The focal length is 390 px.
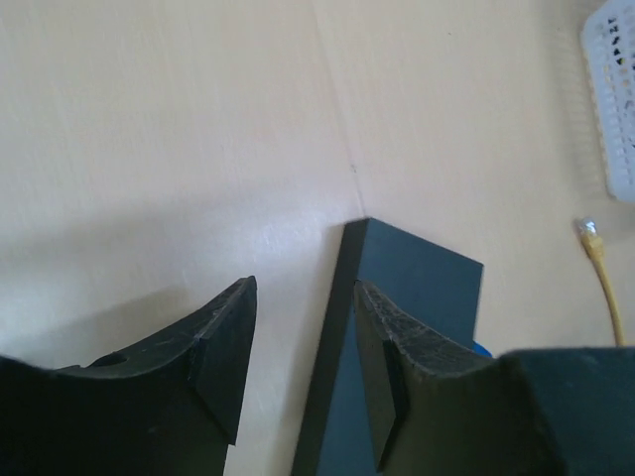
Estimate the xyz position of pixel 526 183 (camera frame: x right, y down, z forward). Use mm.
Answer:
(177, -51, 332)

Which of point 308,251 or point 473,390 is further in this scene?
point 308,251

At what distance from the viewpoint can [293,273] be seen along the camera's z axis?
21.8cm

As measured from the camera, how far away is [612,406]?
3.1 centimetres

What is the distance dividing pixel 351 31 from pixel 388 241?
0.14m

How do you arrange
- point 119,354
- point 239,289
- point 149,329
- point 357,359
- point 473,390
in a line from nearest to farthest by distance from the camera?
point 473,390 → point 119,354 → point 239,289 → point 149,329 → point 357,359

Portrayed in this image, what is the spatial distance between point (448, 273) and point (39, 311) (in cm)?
21.2

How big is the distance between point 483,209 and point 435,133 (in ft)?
0.24

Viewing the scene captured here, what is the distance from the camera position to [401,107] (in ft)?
0.88

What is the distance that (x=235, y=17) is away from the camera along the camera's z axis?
214 mm

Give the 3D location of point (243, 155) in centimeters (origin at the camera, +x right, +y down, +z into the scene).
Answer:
(-4.2, -4.8, 21.0)

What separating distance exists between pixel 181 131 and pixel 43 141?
0.06 m

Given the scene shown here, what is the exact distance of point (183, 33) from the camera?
199 mm

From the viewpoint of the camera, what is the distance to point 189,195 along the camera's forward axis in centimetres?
19.4

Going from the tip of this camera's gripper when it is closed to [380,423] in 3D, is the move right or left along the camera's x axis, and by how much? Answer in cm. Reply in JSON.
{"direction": "right", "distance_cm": 2.0}

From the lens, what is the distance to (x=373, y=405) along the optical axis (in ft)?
0.34

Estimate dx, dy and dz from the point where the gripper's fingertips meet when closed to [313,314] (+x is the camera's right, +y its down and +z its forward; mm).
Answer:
(2, 24, 72)

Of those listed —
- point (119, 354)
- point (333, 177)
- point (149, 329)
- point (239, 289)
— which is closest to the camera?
point (119, 354)

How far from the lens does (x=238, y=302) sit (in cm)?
12.1

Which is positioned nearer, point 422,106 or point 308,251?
point 308,251

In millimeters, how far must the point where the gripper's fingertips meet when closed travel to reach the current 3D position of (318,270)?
77

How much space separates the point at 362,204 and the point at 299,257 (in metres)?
0.06

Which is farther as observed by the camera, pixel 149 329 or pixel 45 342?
pixel 149 329

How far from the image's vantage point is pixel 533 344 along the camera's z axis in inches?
12.53

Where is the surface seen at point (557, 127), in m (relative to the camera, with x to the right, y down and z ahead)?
(0.224, -0.110, 0.363)

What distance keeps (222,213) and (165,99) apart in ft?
0.21

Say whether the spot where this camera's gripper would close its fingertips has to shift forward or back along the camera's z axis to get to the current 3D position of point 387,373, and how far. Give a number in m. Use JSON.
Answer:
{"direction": "back", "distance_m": 0.067}
